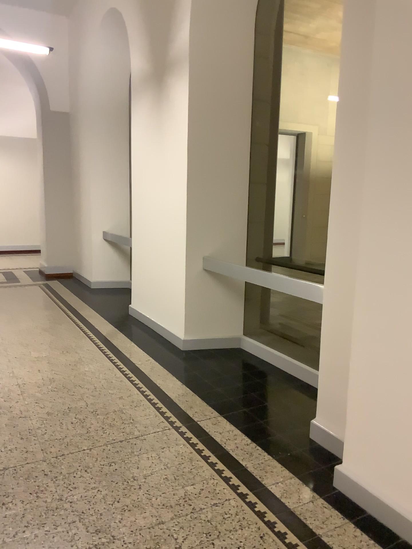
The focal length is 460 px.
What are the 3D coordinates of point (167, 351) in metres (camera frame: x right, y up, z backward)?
(-0.38, -0.83, -4.53)

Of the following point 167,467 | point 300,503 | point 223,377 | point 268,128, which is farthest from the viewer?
point 268,128

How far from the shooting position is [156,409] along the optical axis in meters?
3.30

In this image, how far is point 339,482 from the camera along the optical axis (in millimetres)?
2395

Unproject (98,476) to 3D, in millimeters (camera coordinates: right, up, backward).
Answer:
(-581, -1135, -2486)

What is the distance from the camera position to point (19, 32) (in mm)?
4180

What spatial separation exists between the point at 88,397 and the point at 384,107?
280 centimetres

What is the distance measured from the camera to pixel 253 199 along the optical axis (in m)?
4.61

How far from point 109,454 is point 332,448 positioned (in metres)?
1.31

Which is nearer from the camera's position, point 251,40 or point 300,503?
point 300,503

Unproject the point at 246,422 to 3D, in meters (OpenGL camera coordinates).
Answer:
(0.29, -1.06, -3.13)

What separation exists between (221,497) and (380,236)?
153cm

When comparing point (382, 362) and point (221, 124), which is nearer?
point (382, 362)

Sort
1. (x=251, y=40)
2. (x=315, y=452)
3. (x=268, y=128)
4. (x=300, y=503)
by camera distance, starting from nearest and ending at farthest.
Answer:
(x=300, y=503)
(x=315, y=452)
(x=251, y=40)
(x=268, y=128)

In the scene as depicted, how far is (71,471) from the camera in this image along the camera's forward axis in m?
2.52

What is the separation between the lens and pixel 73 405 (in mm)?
3320

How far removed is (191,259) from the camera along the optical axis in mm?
4512

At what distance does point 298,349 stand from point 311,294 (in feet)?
4.51

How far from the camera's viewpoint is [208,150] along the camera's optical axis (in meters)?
4.39

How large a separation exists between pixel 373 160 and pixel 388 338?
33.2 inches

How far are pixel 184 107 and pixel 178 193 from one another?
32.0 inches

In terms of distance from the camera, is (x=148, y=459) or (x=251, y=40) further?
(x=251, y=40)

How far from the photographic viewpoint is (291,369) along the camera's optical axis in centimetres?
394
